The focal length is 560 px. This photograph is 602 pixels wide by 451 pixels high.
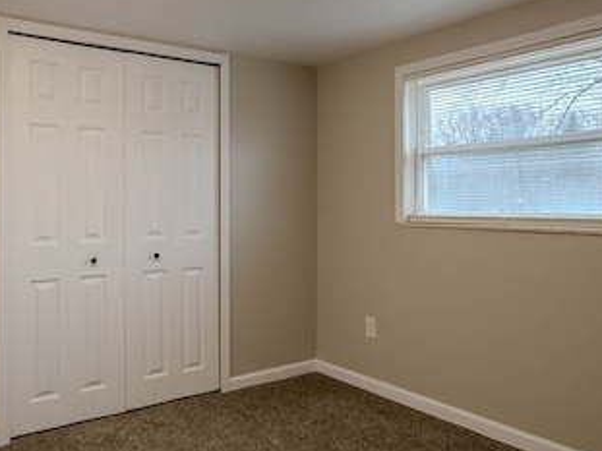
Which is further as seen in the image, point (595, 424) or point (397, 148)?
point (397, 148)

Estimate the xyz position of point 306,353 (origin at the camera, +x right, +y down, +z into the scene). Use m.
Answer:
(0.03, 0.94, 4.18)

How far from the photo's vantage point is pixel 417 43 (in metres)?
3.42

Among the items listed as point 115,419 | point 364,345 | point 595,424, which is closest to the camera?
point 595,424

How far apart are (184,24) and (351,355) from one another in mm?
2447

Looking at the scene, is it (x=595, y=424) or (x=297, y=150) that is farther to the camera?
(x=297, y=150)

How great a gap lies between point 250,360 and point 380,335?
91 centimetres

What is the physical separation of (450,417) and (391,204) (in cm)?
129

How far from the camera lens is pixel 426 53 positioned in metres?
3.35

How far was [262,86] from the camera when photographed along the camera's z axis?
386 cm

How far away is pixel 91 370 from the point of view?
3202 mm

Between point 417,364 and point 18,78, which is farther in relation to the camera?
point 417,364

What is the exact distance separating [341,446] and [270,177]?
6.01 ft

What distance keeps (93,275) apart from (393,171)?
77.0 inches

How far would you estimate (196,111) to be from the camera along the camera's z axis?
11.7ft

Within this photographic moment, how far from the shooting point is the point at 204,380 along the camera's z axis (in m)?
3.68

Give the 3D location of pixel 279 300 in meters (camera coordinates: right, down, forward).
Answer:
(-0.17, 0.53, 4.02)

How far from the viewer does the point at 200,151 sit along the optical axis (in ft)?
11.8

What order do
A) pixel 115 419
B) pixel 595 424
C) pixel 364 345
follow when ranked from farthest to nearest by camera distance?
pixel 364 345 > pixel 115 419 > pixel 595 424

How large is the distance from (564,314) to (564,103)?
102 cm

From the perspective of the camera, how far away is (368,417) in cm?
335

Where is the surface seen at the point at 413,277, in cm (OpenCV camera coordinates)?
(67, 31, 351)

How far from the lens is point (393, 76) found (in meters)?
3.55
